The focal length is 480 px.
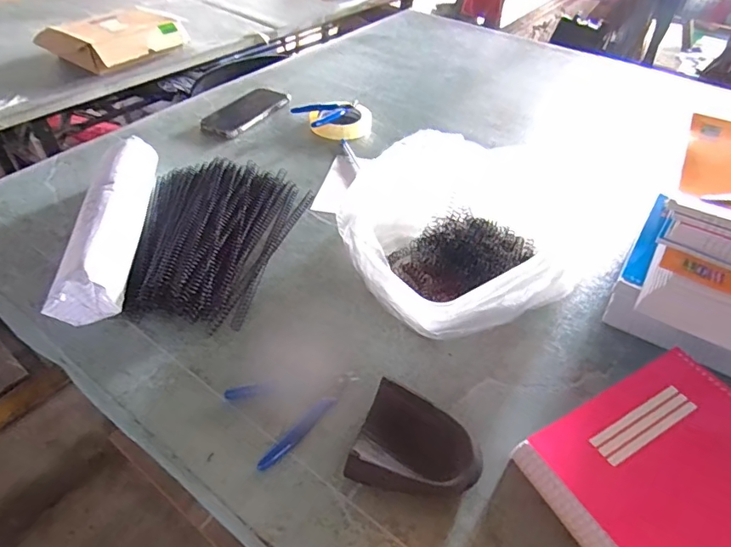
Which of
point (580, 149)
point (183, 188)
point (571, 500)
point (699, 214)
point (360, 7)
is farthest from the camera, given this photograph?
point (360, 7)

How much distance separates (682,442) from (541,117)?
696mm

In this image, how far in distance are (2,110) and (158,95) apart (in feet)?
1.575

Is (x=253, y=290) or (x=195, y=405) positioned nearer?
(x=195, y=405)

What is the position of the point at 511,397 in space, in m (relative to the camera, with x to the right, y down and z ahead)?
(0.145, 0.124, 0.479)

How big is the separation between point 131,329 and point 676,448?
1.762 ft

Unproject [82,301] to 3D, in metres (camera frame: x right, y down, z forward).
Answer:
(-0.297, 0.029, 0.507)

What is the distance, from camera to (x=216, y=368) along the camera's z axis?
49.2 cm

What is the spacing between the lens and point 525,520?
39.6cm

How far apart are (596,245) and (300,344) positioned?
1.290 ft

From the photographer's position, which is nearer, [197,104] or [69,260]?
[69,260]

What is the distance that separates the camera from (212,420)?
453 mm

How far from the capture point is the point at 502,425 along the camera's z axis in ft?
1.493

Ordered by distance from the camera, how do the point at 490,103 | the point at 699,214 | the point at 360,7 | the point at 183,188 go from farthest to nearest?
the point at 360,7, the point at 490,103, the point at 183,188, the point at 699,214

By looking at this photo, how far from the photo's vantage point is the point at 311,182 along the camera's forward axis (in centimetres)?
73.7

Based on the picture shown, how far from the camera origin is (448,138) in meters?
0.664

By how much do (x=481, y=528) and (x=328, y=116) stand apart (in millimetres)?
699

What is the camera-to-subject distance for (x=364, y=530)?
387 mm

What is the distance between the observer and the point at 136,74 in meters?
1.364

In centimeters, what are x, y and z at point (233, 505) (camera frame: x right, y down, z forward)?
(-10.9, 19.2, 39.7)

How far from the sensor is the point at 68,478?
1302 millimetres

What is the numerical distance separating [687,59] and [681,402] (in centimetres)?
246.9
